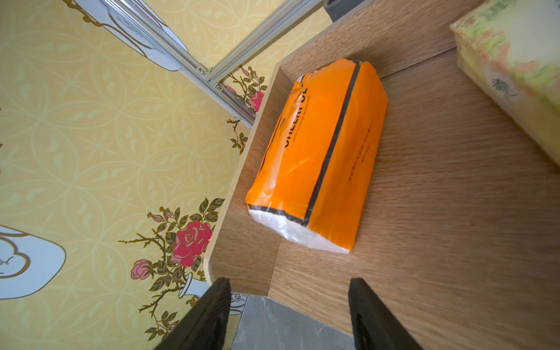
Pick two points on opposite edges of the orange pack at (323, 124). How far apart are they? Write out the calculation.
Real size ≈ 15.5 cm
Endpoints: (294, 242), (341, 58)
Size in the image = √((341 - 294)² + (242 - 58)²) = 190 px
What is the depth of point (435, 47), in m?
0.20
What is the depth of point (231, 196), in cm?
19.3
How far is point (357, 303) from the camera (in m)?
0.09
